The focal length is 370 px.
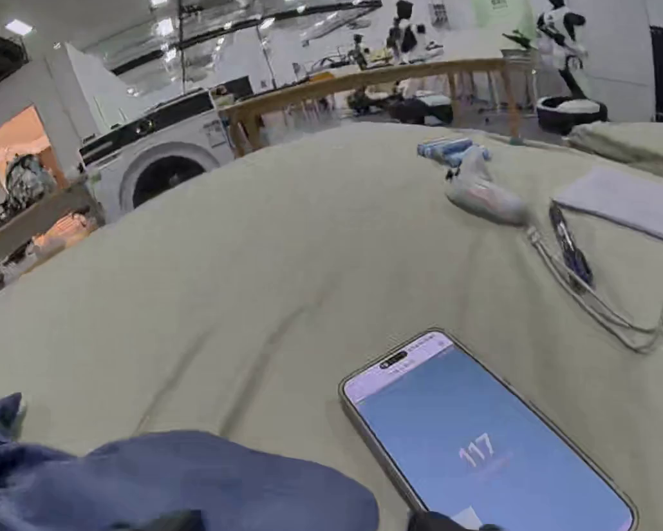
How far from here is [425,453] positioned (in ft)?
0.47

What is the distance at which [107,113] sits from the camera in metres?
5.78

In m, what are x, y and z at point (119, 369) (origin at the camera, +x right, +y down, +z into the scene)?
(-0.186, 0.083, 0.275)

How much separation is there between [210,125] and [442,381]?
1.51 m

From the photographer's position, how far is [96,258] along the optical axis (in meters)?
0.64

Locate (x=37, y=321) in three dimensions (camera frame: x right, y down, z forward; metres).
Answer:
(-0.472, 0.062, 0.460)

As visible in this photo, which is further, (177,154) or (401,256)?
(177,154)

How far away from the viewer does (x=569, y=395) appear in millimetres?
150

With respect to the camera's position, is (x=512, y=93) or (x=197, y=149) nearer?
(x=197, y=149)

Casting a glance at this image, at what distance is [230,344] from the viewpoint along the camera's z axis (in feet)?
0.86

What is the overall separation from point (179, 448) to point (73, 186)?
62.84 inches

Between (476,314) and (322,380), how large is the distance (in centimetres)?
10.7

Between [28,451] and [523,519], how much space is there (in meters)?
0.32

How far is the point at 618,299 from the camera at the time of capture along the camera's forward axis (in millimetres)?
195

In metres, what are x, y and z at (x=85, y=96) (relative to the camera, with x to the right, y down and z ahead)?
(-3.880, -3.049, 4.851)

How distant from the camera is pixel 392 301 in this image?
0.26m

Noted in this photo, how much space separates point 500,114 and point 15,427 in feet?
16.61

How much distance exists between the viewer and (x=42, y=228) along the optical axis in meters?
1.39

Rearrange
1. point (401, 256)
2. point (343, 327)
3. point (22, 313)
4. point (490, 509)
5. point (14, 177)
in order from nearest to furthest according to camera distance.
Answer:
1. point (490, 509)
2. point (343, 327)
3. point (401, 256)
4. point (22, 313)
5. point (14, 177)

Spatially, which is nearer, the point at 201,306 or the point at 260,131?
the point at 201,306

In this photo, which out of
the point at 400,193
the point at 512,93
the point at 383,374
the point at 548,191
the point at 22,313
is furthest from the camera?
the point at 512,93

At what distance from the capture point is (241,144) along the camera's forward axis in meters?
1.57

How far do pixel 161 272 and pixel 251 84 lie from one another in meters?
8.35
